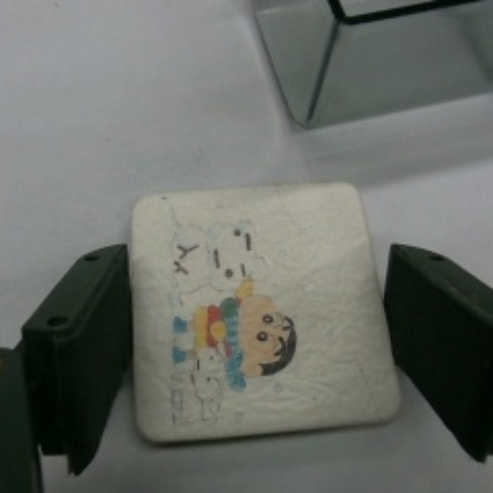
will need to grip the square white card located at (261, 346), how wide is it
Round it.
5 cm

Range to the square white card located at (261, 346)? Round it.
9 cm

